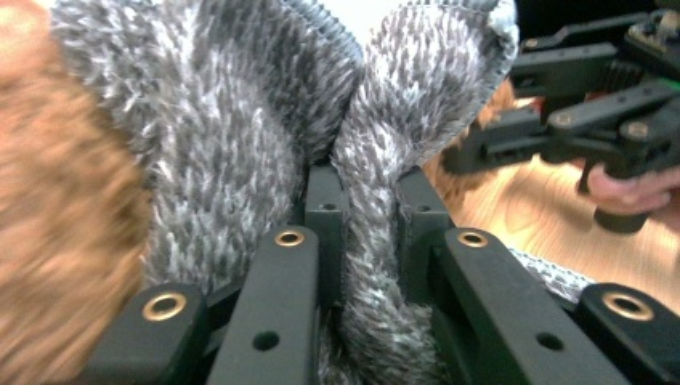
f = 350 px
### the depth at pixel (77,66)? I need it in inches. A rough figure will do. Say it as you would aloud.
Three inches.

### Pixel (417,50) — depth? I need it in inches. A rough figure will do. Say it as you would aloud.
Four inches.

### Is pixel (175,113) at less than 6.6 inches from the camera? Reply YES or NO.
YES.

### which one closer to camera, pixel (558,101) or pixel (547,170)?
Pixel (558,101).

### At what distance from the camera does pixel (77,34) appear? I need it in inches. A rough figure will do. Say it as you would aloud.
Three inches.

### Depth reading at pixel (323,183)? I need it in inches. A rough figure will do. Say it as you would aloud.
Four inches.

